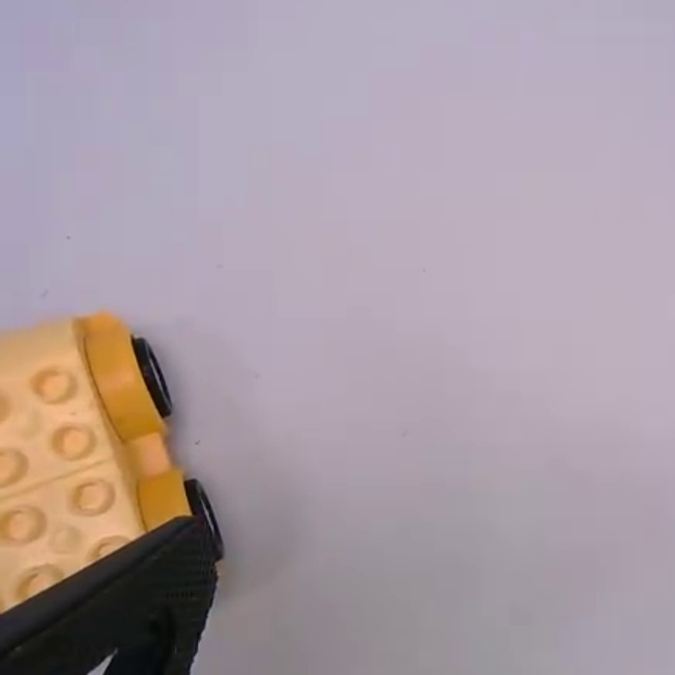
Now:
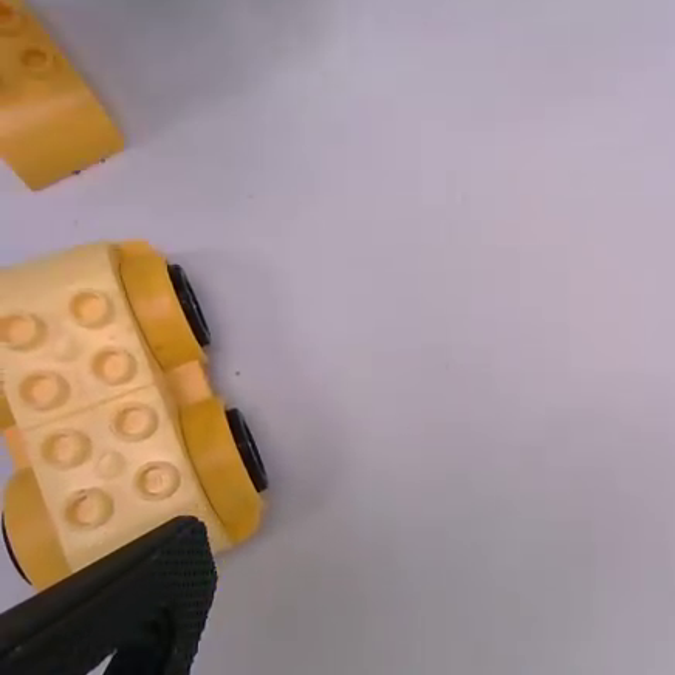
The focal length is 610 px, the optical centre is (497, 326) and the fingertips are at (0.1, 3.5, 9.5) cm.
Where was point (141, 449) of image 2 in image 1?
[96, 523]
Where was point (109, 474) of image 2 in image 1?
[63, 549]
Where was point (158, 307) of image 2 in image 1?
[121, 380]
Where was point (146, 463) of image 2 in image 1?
[100, 538]
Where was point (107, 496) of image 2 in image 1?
[60, 572]
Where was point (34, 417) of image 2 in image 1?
out of view
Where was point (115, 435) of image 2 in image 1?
[71, 511]
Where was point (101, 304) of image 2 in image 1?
[64, 380]
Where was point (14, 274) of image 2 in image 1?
out of view
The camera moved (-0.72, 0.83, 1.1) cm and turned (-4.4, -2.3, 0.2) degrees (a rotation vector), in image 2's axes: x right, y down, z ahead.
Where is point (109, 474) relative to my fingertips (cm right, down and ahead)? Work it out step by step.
In image 1: (63, 549)
Lens distortion: small, but the parallax is too slight for a reliable depth
Estimated depth ≈ 15.0 cm
Right of the camera ≈ -9.7 cm
Down from the camera ≈ 3.7 cm
From the fingertips = (right, down, depth) − fingertips = (-9.7, 3.7, 15.0) − (0.1, 3.5, 9.5) = (-9.8, 0.2, 5.5) cm
Between the fingers? no
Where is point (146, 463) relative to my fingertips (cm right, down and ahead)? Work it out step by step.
In image 1: (100, 538)
Lens distortion: small
With the camera's turn undone = (100, 538) rotated by (4.4, 2.3, -0.2) degrees = (143, 484)
Shift in y = 484 − 463 = 21 px
Pixels from centre = 484 − 326 = 158 px
Depth = (focal length × move down − pixels from centre × move ahead) ÷ shift = (610 × 0.83 − 158 × 1.1) ÷ 21 = (506.3 − 173.8) ÷ 21 = 332.5 ÷ 21 = 15.8 cm
Right of the camera = (x − centre x) × depth ÷ focal length = (146 − 497) × 15.8 ÷ 610 = -9.1 cm
Down from the camera = (y − centre y) × depth ÷ focal length = (463 − 326) × 15.8 ÷ 610 = 3.5 cm
From the fingertips = (right, down, depth) − fingertips = (-9.1, 3.5, 15.8) − (0.1, 3.5, 9.5) = (-9.2, 0.0, 6.3) cm
Between the fingers? no
